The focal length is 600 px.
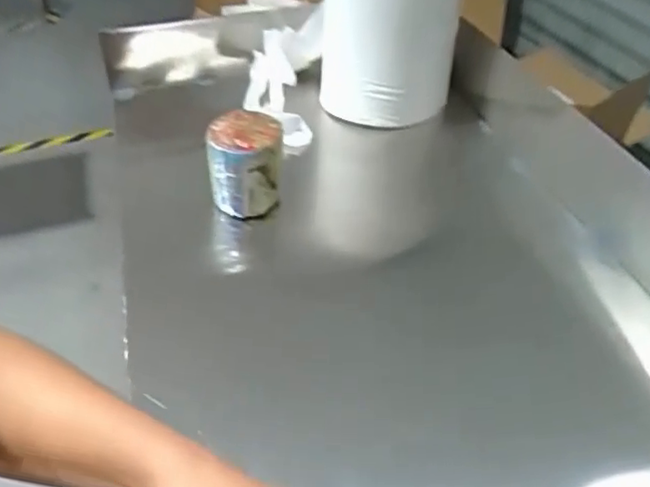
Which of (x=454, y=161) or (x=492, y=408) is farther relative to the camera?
(x=492, y=408)

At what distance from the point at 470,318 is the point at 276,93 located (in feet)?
1.710

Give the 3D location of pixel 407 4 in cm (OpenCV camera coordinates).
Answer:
(11.1, -33.0, 85.8)

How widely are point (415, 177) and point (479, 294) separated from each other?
0.266m

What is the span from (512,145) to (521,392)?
0.434 m

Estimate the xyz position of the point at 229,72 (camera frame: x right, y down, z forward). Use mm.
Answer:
(-145, -259, 905)

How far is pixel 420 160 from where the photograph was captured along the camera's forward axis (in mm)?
907

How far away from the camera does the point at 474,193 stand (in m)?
0.931

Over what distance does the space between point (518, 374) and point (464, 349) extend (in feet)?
0.315

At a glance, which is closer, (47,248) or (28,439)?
(28,439)

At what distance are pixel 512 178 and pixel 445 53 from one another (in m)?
0.215

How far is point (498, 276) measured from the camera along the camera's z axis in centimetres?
103.0

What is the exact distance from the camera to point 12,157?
2518mm

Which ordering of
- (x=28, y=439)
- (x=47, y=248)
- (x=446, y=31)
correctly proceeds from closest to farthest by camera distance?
1. (x=28, y=439)
2. (x=446, y=31)
3. (x=47, y=248)

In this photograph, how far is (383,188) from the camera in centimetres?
93.0

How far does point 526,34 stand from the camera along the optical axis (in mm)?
2504

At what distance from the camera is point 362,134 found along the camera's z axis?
86.4 centimetres

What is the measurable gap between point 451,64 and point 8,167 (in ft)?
7.343

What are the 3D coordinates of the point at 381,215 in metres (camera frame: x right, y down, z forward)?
(0.084, -0.043, 0.954)

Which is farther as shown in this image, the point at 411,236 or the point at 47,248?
the point at 47,248

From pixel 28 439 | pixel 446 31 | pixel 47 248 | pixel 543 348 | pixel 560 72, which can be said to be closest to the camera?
pixel 28 439

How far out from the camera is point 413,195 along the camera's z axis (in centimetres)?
93.7

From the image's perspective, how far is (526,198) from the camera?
2.949 feet
